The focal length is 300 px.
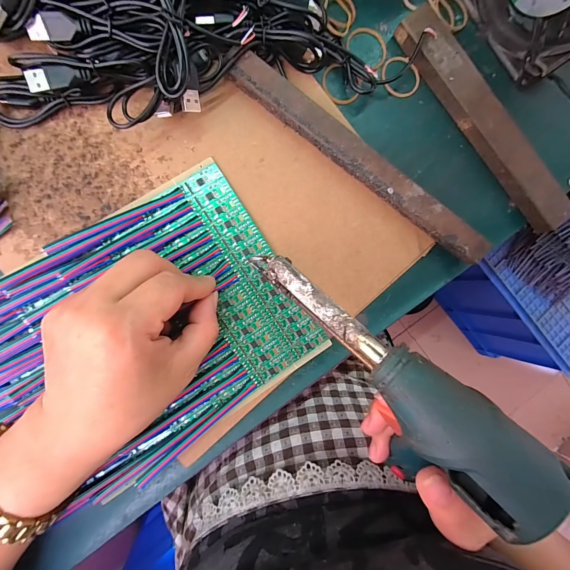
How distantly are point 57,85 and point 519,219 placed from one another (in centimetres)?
36.4

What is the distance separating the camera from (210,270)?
21.7 cm

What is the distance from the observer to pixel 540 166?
0.809 ft

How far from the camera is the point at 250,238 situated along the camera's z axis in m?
0.221

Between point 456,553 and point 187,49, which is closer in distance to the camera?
point 456,553

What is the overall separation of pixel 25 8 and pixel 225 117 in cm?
12.2

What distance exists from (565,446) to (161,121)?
1614 millimetres

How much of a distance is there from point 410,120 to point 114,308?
0.850 feet

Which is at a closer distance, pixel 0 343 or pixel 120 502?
pixel 0 343

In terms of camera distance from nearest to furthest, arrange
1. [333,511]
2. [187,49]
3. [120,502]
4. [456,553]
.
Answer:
[456,553] < [187,49] < [120,502] < [333,511]

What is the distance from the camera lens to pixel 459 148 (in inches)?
10.04

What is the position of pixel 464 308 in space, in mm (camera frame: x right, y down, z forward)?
(580, 77, 967)

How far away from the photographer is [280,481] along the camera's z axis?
253 millimetres

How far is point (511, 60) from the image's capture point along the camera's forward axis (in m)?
0.253

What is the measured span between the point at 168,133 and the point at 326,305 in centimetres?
16.8

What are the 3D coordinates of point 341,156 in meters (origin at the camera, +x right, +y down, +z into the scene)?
(0.041, -0.094, 0.218)

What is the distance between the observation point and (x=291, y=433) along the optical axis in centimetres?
28.7

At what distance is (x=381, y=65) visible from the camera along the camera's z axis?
243mm

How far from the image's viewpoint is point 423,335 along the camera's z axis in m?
1.090

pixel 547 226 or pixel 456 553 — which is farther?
pixel 547 226

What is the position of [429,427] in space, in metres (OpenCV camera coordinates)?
(0.066, 0.065, 0.136)

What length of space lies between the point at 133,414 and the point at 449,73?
0.326m

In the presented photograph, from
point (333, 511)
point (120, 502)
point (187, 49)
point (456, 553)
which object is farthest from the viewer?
point (333, 511)
